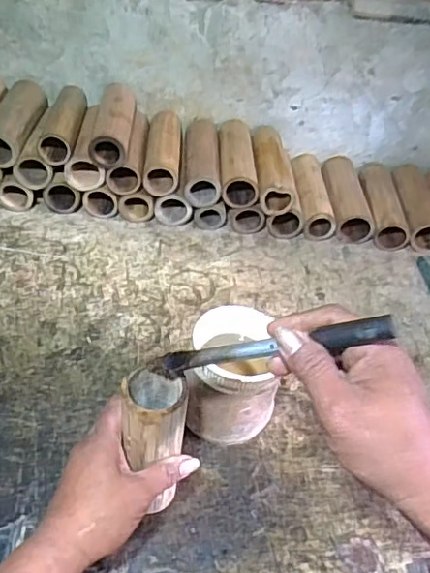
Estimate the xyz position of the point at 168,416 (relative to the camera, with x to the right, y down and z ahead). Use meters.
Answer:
(-0.036, 0.102, 0.442)

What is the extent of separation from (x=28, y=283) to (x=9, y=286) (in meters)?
0.03

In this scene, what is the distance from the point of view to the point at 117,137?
779mm

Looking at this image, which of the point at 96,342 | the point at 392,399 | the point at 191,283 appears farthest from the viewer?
the point at 191,283

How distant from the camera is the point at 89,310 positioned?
73.1 centimetres

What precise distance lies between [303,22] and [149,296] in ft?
1.58

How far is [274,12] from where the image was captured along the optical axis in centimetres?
83.6

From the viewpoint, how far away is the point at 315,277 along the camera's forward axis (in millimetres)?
833

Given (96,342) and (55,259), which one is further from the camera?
(55,259)

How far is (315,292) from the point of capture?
2.644 ft

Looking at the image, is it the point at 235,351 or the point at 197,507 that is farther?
the point at 197,507

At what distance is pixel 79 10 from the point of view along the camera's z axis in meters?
0.82

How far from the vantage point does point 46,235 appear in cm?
82.5

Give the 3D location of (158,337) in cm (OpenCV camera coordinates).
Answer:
(-7.2, 6.4, 71.3)

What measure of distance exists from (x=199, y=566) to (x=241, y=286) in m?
0.38

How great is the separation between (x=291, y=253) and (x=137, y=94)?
0.36m

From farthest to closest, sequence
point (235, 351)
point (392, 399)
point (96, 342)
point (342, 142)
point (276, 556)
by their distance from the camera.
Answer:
point (342, 142), point (96, 342), point (276, 556), point (235, 351), point (392, 399)

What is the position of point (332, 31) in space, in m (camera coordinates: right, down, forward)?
(0.181, -0.394, 0.858)

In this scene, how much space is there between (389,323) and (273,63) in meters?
0.66

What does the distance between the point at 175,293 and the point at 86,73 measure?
0.40 metres

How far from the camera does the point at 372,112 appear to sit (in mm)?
936

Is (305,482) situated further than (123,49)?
No

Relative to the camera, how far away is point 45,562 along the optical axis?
396 millimetres
